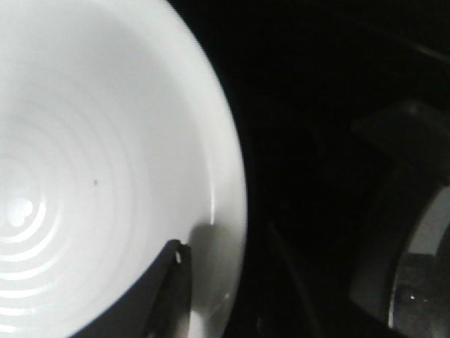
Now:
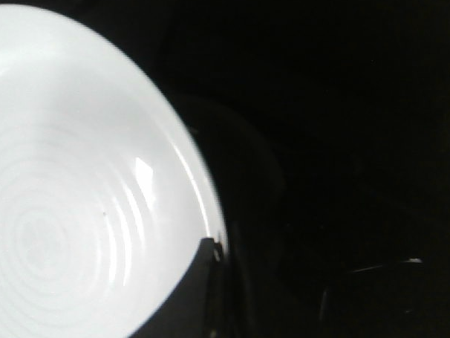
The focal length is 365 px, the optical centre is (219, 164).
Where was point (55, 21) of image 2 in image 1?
out of view
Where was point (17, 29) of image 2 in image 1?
out of view
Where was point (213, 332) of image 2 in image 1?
on the gripper
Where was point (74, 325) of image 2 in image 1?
out of view
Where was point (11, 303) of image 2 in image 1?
out of view
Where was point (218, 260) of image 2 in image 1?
on the gripper
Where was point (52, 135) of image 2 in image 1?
out of view
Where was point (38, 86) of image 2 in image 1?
out of view
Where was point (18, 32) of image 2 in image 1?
out of view
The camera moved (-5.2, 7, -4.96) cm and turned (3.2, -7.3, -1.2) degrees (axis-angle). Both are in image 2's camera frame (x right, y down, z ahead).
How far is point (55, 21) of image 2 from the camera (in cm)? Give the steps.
In image 1: out of view, so can't triangulate
Estimated depth ≈ 12.9 cm
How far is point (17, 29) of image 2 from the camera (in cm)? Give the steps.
In image 1: out of view, so can't triangulate
Estimated depth ≈ 13.2 cm
